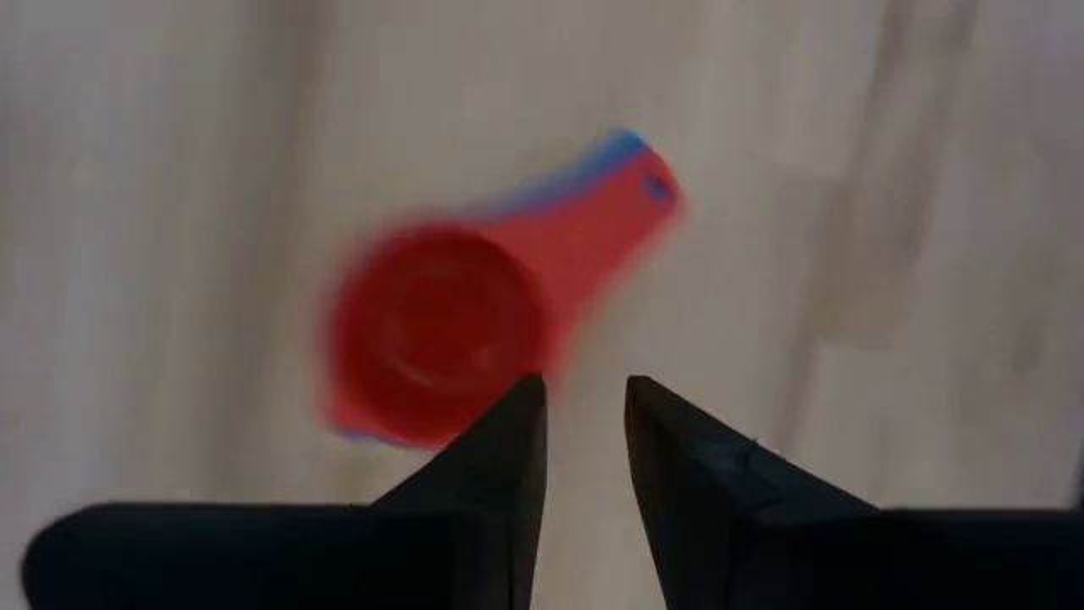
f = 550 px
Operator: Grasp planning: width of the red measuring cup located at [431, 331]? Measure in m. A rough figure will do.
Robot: 0.08
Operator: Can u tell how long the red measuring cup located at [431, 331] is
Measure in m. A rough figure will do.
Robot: 0.18
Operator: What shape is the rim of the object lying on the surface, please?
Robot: Round, like a circle
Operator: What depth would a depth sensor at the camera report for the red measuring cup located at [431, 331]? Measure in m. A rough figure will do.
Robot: 0.24
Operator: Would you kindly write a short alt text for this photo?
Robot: A blurry view of a red measuring cup with a blue piece beneath it on a pale wood-look surface, with dark gripper fingers in front.
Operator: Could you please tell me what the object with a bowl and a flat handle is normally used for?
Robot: It is normally used for measuring out ingredients when cooking or baking.
